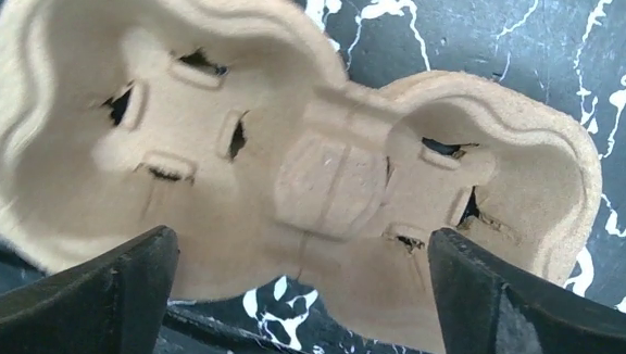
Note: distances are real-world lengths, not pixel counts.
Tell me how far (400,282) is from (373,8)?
0.412 ft

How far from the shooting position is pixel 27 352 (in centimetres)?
7.5

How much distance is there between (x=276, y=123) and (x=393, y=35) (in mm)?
86

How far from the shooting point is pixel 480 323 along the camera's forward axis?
0.103 m

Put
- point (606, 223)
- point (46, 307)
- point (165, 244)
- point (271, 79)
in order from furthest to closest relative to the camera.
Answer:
point (606, 223), point (271, 79), point (165, 244), point (46, 307)

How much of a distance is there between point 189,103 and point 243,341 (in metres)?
0.160

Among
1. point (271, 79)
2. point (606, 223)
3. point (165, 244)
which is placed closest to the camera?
point (165, 244)

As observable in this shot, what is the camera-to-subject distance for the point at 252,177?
178 millimetres

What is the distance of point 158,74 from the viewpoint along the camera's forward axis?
0.582 feet

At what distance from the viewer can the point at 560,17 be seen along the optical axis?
202 mm

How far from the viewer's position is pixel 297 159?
154 mm

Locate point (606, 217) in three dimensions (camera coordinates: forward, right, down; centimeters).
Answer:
(21.5, 13.7, 1.9)

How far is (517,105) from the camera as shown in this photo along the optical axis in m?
0.158

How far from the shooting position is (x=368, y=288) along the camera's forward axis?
176 millimetres

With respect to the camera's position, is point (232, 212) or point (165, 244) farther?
point (232, 212)

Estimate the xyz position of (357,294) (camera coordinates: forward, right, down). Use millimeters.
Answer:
(174, 16, 44)

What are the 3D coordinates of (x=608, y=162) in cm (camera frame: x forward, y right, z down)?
(21.0, 13.4, -0.7)

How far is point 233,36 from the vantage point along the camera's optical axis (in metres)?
0.144

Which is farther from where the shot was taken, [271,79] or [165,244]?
[271,79]

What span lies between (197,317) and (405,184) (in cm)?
16.7

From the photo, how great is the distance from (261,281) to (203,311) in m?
0.125

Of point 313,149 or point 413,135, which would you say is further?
point 413,135

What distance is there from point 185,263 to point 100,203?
1.42 inches
